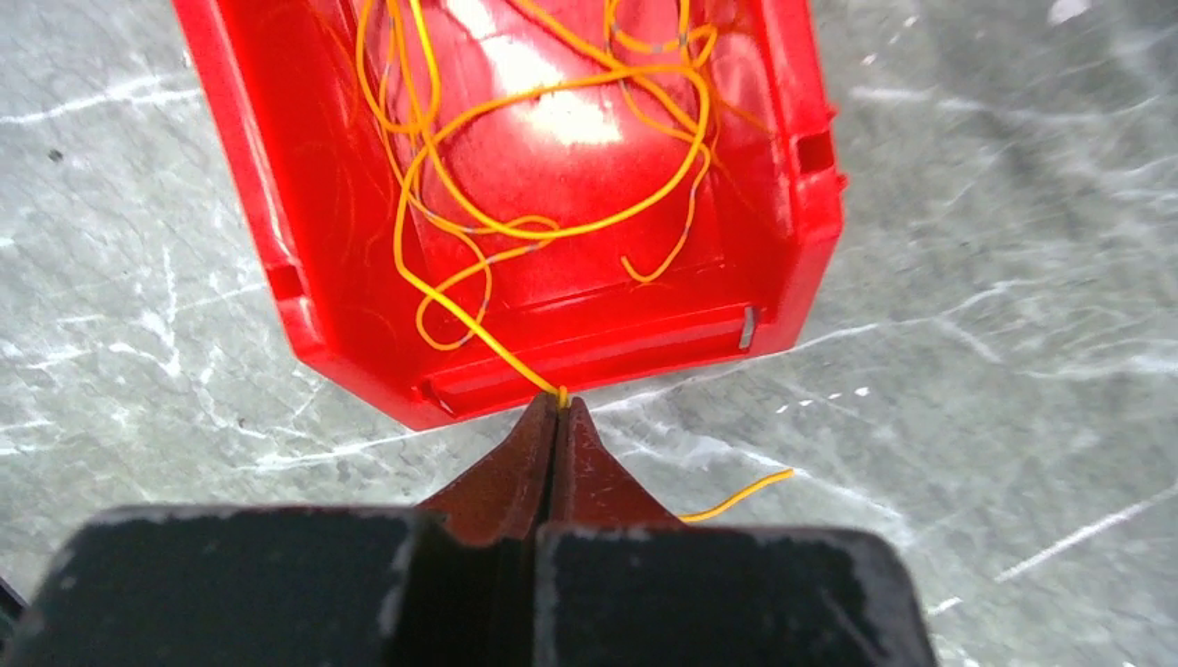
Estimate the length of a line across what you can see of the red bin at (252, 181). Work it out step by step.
Actual size ≈ 12.4 cm
Opposite edges: (245, 215), (843, 215)
Apparent size = 843 - 245 = 598 px
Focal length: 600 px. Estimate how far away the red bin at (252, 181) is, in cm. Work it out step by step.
Depth = focal length × actual size / apparent size = 600 × 12.4 / 598 = 12.4 cm
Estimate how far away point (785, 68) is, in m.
0.117
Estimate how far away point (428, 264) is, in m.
0.198
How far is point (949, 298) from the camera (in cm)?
20.7
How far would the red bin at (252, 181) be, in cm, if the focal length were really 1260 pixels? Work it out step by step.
Depth = focal length × actual size / apparent size = 1260 × 12.4 / 598 = 26.1 cm
